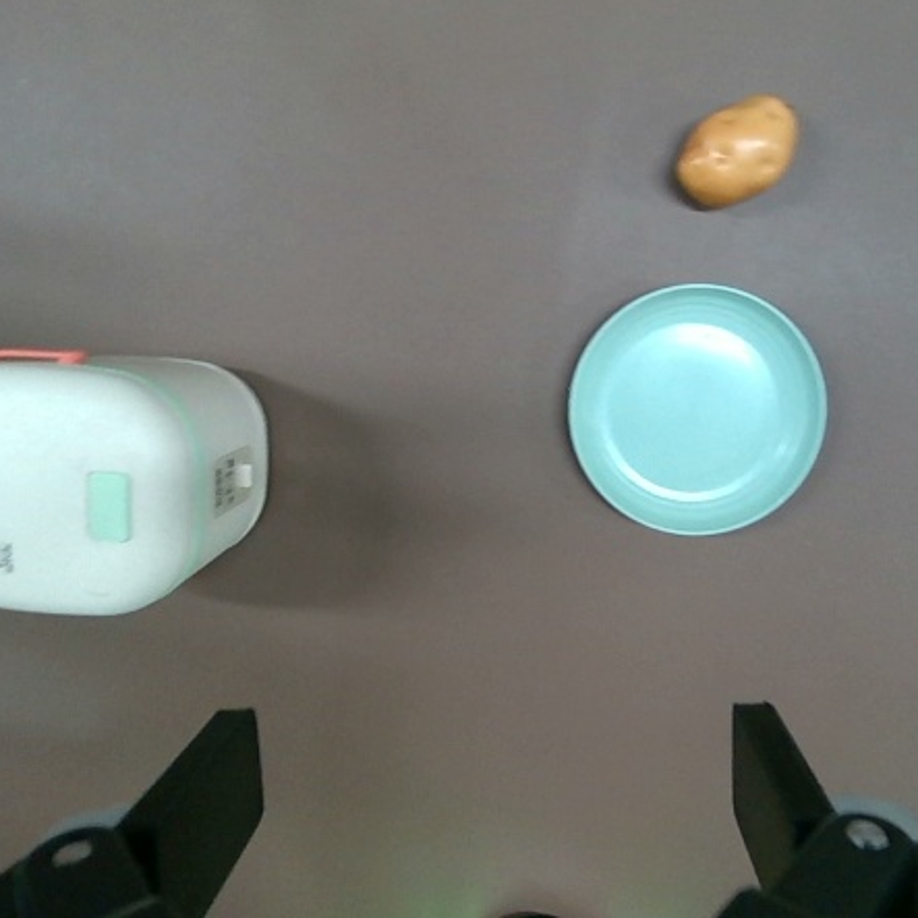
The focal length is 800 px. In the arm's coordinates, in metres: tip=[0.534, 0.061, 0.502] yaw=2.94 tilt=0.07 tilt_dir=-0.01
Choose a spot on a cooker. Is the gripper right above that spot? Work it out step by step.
Cooker: at (67, 483)
Where the gripper would land: (587, 402)
Offset right in the picture ≈ -0.318 m
Offset up in the picture ≈ -0.027 m
Picture right, in the arm's axes = (cos(yaw), sin(yaw)) = (cos(2.94), sin(2.94)) = (-0.980, 0.200)
Picture up, in the arm's axes = (-sin(yaw), cos(yaw)) = (-0.200, -0.980)
Move = offset right × picture right + offset up × picture up = -0.318 × (-0.980, 0.200) + (-0.027) × (-0.200, -0.980) = (0.317, -0.037) m
New position = tip + move = (0.534, 0.061) + (0.317, -0.037) = (0.851, 0.024) m
Length of the move = √(0.317² + (-0.037)²) = 0.319 m
Lined up (within 0.02 m)? 0.319 ≥ 0.02, so no
